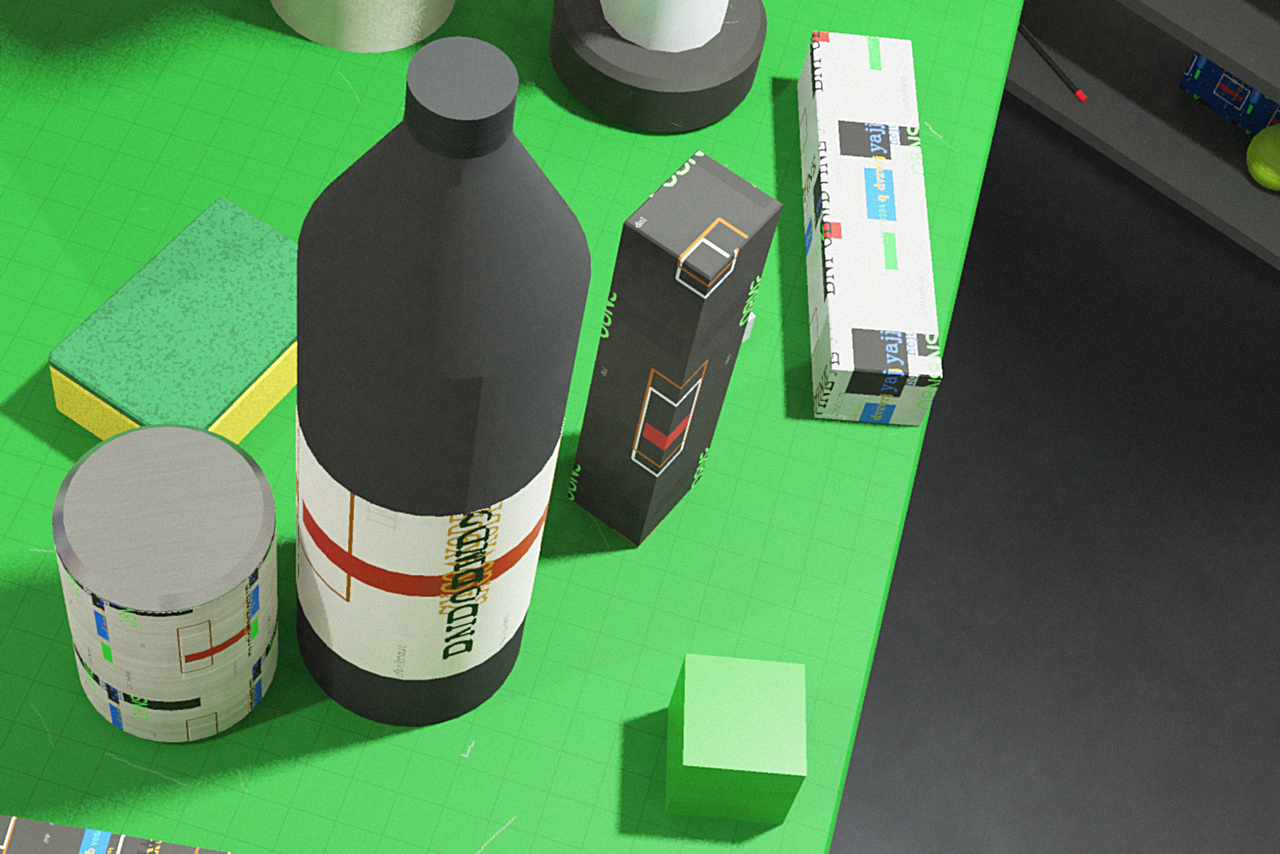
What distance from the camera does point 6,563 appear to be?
2.667 feet

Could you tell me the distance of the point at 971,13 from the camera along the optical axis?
1.052m

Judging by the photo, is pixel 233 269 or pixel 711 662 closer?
pixel 711 662

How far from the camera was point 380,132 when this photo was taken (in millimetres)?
958

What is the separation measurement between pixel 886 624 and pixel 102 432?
3.572 ft

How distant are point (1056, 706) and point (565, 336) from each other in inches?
50.04

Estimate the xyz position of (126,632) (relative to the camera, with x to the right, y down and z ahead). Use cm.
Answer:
(-17.2, 6.9, 70.8)

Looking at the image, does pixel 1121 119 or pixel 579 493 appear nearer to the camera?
pixel 579 493

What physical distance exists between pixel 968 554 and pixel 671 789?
1.133m

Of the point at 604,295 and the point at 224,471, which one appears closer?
the point at 224,471

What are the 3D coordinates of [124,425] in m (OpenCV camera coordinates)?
(-0.202, -0.001, 0.825)

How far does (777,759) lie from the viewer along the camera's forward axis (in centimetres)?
76.2

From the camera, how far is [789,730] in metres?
0.769

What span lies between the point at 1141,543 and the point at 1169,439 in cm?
12.4

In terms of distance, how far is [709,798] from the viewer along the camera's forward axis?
0.779 meters

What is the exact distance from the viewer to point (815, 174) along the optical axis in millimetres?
943

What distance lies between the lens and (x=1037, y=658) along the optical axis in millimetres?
1830
